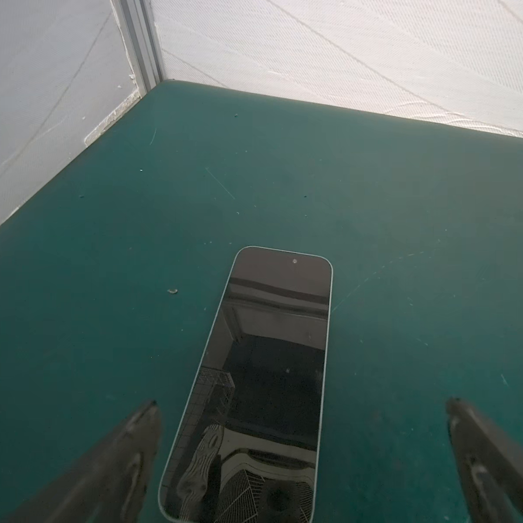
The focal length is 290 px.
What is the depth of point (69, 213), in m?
0.24
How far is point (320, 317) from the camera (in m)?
0.19
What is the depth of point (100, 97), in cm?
36.2
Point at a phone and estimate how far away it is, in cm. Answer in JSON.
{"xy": [239, 473], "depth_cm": 14.0}
